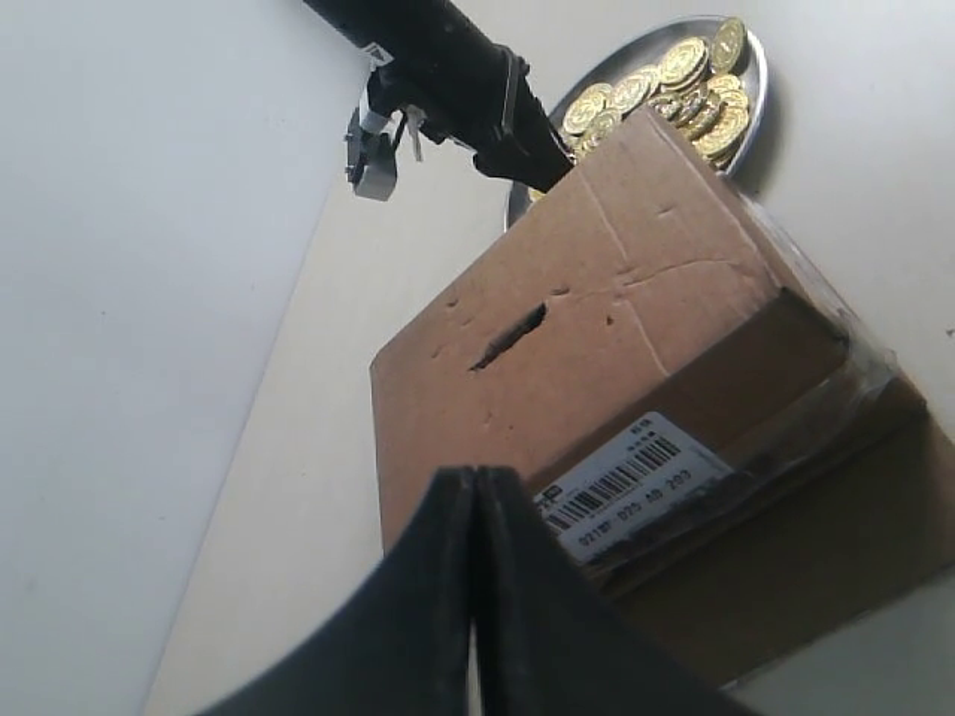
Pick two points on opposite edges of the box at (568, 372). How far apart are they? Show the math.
Real size ≈ 15.6 cm
Edge pixels: (472, 267), (708, 524)
Apparent size = √((708 - 472)² + (524 - 267)²) = 349 px
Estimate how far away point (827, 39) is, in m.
0.405
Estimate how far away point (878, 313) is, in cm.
31.4
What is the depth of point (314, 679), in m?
0.062
